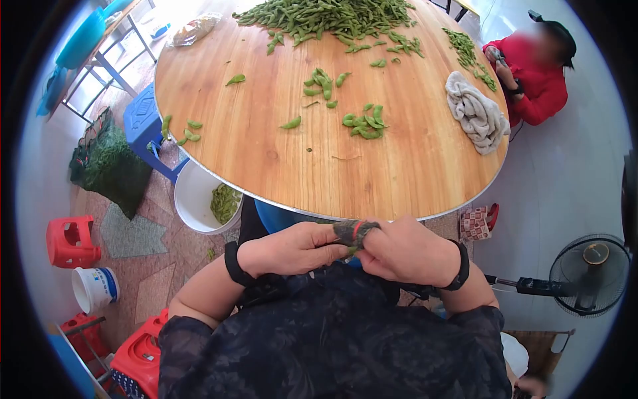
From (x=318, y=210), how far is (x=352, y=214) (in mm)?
55

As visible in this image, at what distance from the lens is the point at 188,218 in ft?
2.14

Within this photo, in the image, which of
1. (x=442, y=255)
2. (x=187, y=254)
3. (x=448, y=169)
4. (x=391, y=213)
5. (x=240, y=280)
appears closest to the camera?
(x=442, y=255)

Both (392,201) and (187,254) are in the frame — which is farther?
(187,254)

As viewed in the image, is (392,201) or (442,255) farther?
(392,201)

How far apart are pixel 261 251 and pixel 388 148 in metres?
0.27

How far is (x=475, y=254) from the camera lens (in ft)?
3.77

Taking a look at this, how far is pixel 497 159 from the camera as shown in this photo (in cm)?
39.6

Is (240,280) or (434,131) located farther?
(434,131)

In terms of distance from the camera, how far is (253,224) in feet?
1.74

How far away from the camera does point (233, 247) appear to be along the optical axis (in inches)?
9.34

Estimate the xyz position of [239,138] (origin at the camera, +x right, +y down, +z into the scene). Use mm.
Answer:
(-144, -104, 306)

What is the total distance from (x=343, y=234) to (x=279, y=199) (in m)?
0.13

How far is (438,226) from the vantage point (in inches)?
44.82

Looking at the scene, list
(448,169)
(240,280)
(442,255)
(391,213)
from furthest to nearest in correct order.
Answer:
(448,169), (391,213), (240,280), (442,255)

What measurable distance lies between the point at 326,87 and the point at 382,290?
404mm

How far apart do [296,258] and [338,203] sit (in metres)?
0.12

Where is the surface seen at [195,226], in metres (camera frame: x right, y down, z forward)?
(-0.502, 0.095, 0.661)

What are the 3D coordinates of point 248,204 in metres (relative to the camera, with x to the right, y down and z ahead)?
(-0.215, 0.007, 0.532)

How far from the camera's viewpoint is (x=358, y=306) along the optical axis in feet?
0.80

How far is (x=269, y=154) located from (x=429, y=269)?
279mm

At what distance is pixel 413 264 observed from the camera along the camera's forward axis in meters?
0.20

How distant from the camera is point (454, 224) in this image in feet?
3.83
